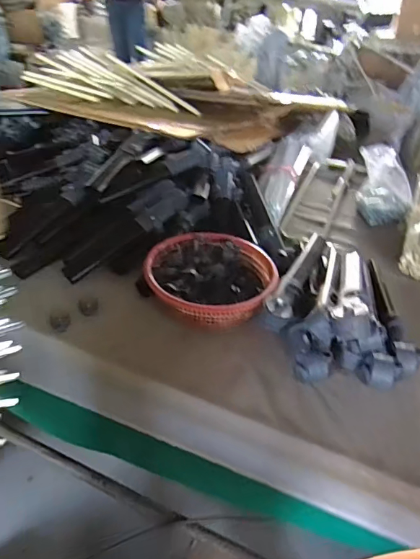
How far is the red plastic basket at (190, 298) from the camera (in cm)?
106.3
